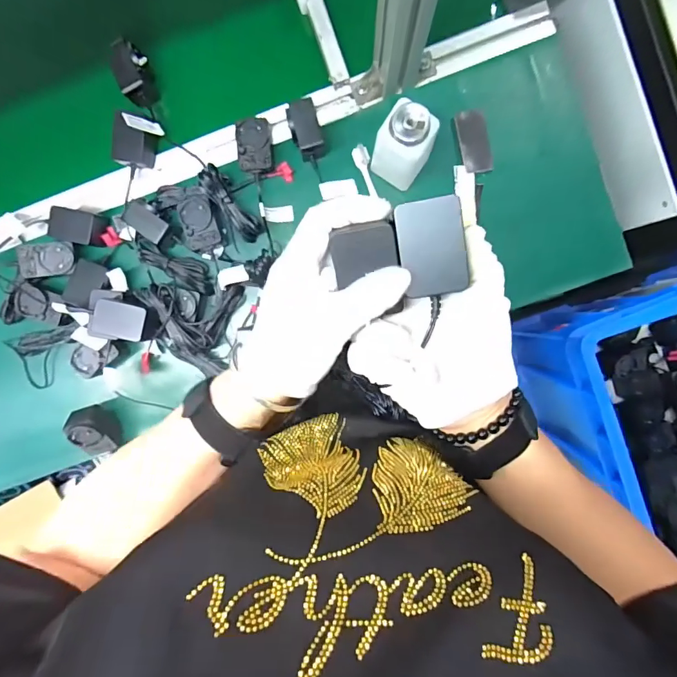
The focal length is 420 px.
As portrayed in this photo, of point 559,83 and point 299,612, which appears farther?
point 559,83

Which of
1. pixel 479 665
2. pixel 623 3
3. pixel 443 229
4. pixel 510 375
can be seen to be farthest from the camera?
pixel 623 3

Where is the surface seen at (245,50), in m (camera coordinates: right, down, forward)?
(-0.115, -0.358, 0.523)

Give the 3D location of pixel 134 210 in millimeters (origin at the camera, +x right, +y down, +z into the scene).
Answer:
(-242, -152, 500)

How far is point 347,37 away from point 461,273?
17.80 inches

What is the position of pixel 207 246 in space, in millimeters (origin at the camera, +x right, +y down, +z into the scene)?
(-159, -112, 513)

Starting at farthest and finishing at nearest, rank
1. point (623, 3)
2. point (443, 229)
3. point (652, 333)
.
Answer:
point (652, 333)
point (623, 3)
point (443, 229)

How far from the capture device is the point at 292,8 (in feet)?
1.644

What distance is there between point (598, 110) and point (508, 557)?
0.593m

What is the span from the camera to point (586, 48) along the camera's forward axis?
0.525 m

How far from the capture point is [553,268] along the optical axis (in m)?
0.528

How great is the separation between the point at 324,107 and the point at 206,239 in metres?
0.219

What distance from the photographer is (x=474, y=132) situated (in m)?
0.504

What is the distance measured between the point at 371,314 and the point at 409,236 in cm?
5.2

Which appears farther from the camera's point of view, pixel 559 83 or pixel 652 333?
pixel 652 333

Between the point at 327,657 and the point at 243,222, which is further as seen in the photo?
the point at 243,222

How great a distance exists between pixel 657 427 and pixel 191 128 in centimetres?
79.7

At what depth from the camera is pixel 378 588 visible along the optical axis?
0.598ft

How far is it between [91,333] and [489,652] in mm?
495

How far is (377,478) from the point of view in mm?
248

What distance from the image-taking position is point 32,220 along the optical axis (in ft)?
1.757

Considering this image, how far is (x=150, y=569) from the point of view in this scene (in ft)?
0.618

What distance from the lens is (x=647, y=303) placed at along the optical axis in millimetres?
522
